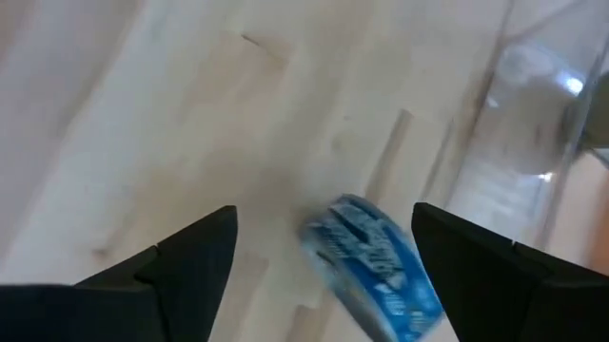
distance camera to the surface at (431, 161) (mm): 233
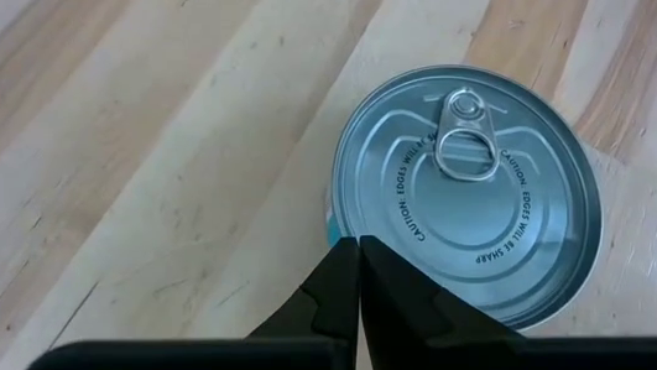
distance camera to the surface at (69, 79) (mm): 154
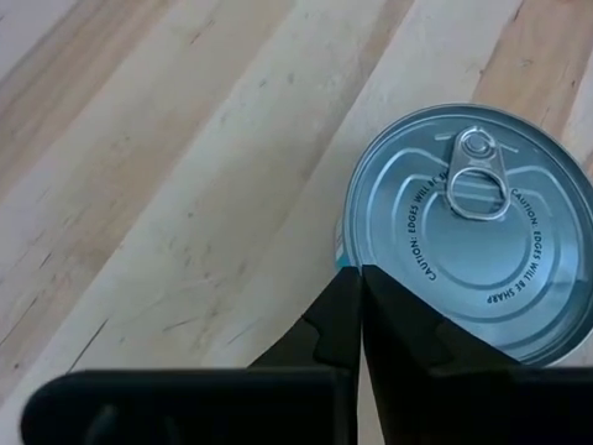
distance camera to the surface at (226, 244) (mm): 147
